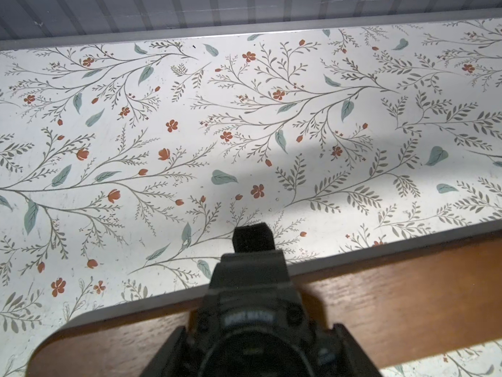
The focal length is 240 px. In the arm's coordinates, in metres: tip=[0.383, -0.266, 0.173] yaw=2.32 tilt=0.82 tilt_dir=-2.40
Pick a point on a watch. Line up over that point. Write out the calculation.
Watch: pixel (252, 314)
Spot straight below the gripper: (254, 338)
Error right in the picture ~ -0.001 m
Error up in the picture ~ 0.009 m
Picture right, in the arm's axes = (cos(yaw), sin(yaw)) = (cos(2.32), sin(2.32)) = (-0.681, 0.732)
Picture up, in the arm's axes = (-sin(yaw), cos(yaw)) = (-0.732, -0.681)
Move = error right * picture right + error up * picture up = -0.001 * (-0.681, 0.732) + 0.009 * (-0.732, -0.681) = (-0.006, -0.007) m
New position = tip + move = (0.383, -0.266) + (-0.006, -0.007) = (0.377, -0.273) m
Length of the move = sqrt((-0.006)**2 + (-0.007)**2) = 0.009 m
Lined up before moving (within 0.02 m)? 0.009 < 0.02, so yes
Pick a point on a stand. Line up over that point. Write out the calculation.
Stand: pixel (435, 295)
Spot straight below the gripper: (254, 338)
Error right in the picture ~ 0.074 m
Error up in the picture ~ 0.015 m
Picture right, in the arm's axes = (cos(yaw), sin(yaw)) = (cos(2.32), sin(2.32)) = (-0.681, 0.732)
Picture up, in the arm's axes = (-sin(yaw), cos(yaw)) = (-0.732, -0.681)
Move = error right * picture right + error up * picture up = 0.074 * (-0.681, 0.732) + 0.015 * (-0.732, -0.681) = (-0.061, 0.044) m
New position = tip + move = (0.383, -0.266) + (-0.061, 0.044) = (0.322, -0.222) m
Length of the move = sqrt((-0.061)**2 + 0.044**2) = 0.075 m
Lined up before moving (within 0.02 m)? 0.075 >= 0.02, so no
